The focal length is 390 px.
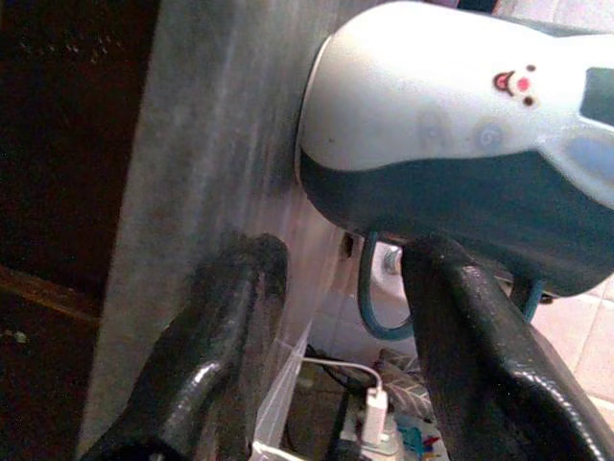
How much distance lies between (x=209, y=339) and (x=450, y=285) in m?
0.043

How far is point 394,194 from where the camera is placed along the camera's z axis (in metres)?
0.123

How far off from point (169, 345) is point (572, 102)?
0.117 meters

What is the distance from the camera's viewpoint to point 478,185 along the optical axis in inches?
4.38

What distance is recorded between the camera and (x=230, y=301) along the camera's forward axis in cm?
6.7

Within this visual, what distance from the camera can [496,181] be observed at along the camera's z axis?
109mm

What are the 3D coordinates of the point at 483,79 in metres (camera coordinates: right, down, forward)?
(0.051, -0.042, 0.110)

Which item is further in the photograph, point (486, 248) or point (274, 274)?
point (486, 248)

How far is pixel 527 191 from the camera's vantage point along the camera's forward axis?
0.352 ft

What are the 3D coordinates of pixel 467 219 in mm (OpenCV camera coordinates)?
(49, -2, 117)

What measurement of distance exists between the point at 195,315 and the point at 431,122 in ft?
0.284

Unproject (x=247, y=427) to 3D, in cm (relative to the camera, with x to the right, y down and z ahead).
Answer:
(-1.1, 3.6, 6.8)

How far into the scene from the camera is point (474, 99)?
10.9cm

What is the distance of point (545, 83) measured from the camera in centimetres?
10.6

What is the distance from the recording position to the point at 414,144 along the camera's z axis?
115 mm

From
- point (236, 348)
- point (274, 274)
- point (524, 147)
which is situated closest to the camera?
point (236, 348)

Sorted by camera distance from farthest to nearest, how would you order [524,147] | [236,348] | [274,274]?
1. [524,147]
2. [274,274]
3. [236,348]

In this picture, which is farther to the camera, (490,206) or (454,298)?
(490,206)

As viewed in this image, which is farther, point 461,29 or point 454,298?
point 461,29

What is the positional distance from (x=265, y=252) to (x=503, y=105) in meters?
0.080

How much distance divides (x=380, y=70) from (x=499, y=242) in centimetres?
6.4

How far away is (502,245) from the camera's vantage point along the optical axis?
4.60 inches

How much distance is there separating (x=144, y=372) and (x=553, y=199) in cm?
10.9
